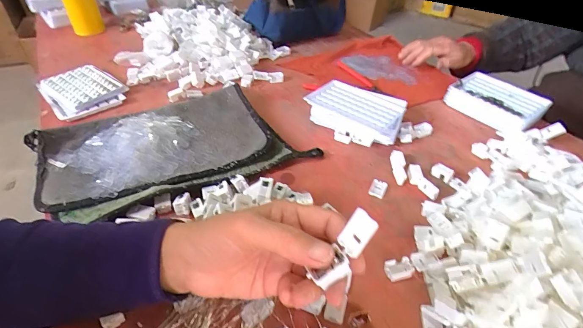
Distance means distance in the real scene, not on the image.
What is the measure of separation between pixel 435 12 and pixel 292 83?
236.3cm

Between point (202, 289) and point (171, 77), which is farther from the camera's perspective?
point (171, 77)

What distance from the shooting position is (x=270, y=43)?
0.71 m

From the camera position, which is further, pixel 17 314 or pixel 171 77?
pixel 171 77

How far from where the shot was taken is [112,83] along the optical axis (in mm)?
560

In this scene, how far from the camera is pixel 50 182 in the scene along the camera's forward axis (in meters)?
0.39

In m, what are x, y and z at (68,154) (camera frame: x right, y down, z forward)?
(-0.289, -0.012, 0.430)

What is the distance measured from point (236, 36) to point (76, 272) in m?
0.54

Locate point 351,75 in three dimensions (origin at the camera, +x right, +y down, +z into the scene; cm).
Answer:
(11.8, -17.6, 65.6)

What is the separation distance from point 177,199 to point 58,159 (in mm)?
184

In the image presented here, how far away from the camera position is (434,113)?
1.914 ft

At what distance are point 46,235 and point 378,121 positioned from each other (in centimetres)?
41.3

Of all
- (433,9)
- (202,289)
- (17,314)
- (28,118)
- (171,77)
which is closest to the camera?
(202,289)

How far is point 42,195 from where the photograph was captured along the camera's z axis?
14.73 inches

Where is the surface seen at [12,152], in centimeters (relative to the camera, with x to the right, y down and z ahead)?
(-122.9, -4.9, 146.1)

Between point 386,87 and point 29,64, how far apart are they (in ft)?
5.47

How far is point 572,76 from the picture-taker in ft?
2.44

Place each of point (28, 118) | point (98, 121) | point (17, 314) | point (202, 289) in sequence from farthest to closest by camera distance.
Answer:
point (28, 118) > point (98, 121) > point (17, 314) > point (202, 289)

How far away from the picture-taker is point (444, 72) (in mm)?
689

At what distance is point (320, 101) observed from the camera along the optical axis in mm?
503

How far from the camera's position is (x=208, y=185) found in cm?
39.3

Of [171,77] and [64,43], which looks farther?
[64,43]

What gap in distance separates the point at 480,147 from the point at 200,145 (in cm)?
40.3
